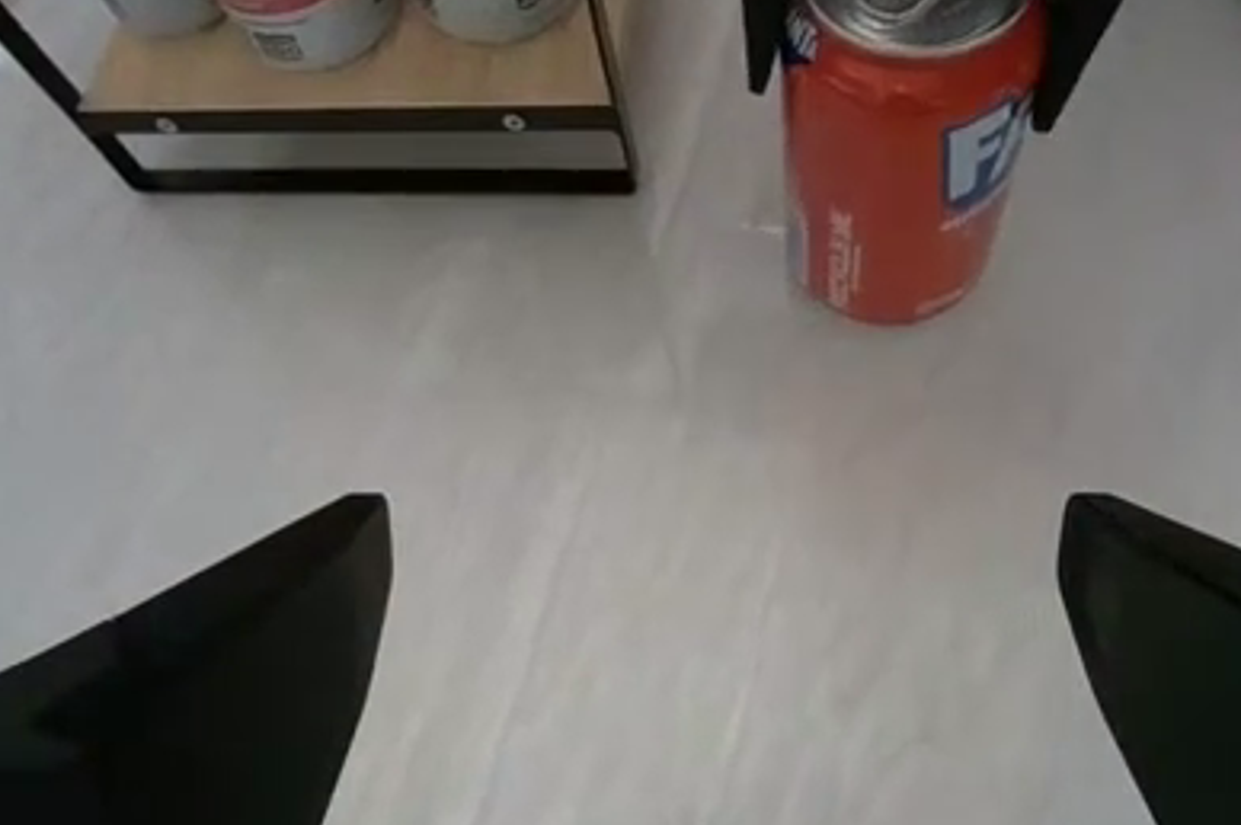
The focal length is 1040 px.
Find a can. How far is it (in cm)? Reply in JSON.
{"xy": [913, 52], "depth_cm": 21.9}
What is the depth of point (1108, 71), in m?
0.364
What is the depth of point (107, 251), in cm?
39.3
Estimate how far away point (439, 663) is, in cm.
30.3
